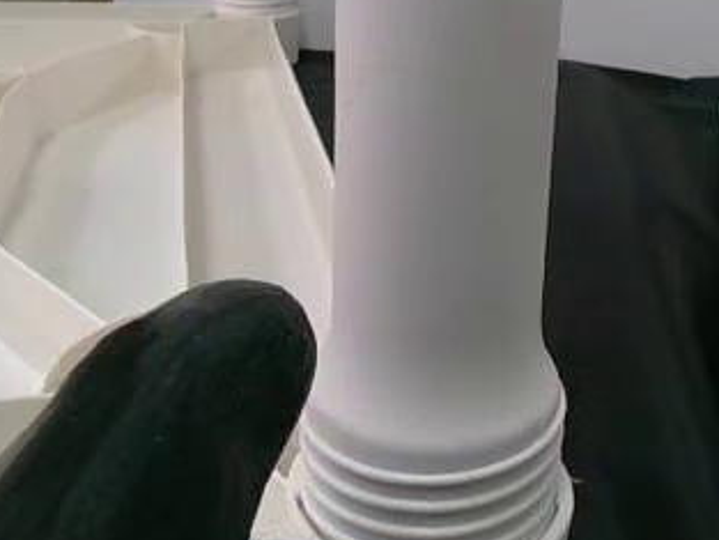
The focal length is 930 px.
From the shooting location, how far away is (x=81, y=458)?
67 mm

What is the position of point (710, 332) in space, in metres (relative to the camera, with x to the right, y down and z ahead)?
(0.110, 0.020, 0.277)

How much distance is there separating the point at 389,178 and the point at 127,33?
0.415 meters

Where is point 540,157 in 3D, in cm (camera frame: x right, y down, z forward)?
(3.2, -2.0, 15.7)

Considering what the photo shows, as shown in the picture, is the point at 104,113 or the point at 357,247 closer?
the point at 357,247

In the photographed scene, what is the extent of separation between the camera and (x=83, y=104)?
444 millimetres

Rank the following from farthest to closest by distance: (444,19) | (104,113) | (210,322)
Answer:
(104,113), (444,19), (210,322)

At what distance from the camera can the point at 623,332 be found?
27.6 centimetres

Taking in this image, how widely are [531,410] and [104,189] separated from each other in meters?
0.240

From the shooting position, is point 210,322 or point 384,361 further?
point 384,361

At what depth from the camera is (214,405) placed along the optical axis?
3.07 inches

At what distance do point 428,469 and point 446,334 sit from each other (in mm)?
23

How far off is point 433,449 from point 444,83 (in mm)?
63

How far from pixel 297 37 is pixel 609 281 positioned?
1.195 feet

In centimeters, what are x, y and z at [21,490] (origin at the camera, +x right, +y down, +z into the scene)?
(-2.2, 1.4, 6.6)

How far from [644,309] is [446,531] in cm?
15.0

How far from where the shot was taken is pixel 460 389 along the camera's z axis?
0.534 ft

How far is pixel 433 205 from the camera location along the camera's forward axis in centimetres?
15.1

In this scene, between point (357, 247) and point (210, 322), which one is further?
point (357, 247)

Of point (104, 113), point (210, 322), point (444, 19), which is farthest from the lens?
point (104, 113)

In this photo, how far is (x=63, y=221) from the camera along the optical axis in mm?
337

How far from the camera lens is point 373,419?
16.4 centimetres

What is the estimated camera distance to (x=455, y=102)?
5.65 inches
